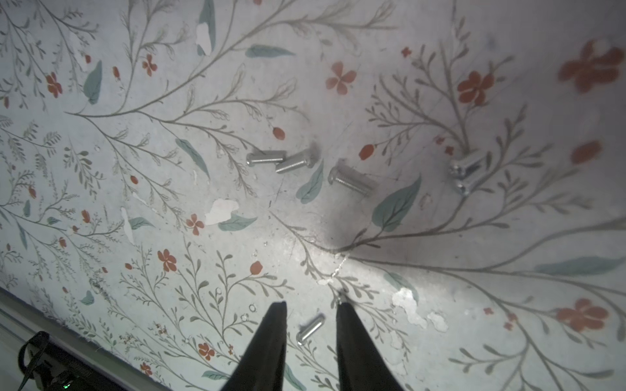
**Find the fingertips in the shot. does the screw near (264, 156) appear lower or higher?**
higher

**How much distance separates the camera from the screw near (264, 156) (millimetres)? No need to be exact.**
131 millimetres

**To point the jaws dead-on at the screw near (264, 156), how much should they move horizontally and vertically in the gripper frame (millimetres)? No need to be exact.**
left by 28 millimetres, then up by 47 millimetres

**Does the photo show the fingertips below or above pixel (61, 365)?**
above

